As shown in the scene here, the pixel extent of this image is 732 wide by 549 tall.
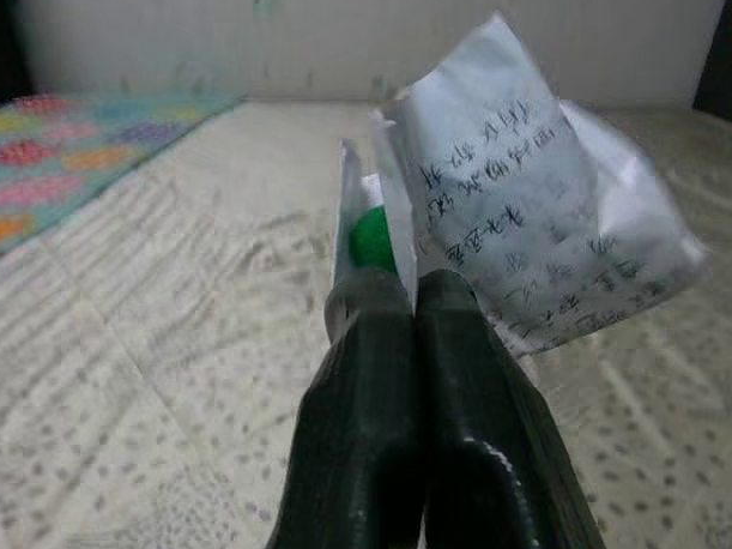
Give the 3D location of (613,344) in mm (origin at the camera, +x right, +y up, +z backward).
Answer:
(207, -59, -407)

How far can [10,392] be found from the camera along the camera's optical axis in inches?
13.95

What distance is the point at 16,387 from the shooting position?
35.8 cm

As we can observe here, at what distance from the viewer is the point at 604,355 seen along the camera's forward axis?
15.51 inches

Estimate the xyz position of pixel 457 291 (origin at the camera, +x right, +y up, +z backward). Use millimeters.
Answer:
(16, -3, -85)

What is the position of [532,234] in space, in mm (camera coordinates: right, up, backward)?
(38, 9, -112)

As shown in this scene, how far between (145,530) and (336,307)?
24.6cm

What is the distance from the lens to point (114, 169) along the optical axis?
31.69 inches

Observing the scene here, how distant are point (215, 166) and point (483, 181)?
2.571 feet

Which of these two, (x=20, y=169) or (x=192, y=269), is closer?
(x=192, y=269)

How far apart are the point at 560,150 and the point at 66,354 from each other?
0.411m

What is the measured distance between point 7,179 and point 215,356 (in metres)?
0.609

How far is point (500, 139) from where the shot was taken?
0.353ft

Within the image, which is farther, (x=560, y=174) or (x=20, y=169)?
(x=20, y=169)

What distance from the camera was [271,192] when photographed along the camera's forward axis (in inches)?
28.32

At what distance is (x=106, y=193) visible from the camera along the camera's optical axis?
0.712m

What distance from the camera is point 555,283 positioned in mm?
113

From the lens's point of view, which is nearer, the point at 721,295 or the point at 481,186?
the point at 481,186

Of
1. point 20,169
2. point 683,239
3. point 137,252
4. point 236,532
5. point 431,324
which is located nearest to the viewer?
point 431,324

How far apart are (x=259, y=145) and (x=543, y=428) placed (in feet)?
3.077

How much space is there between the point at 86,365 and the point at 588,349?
0.400m

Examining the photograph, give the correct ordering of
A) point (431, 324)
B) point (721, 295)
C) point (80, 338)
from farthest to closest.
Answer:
point (721, 295), point (80, 338), point (431, 324)

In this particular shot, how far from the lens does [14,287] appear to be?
0.485 metres
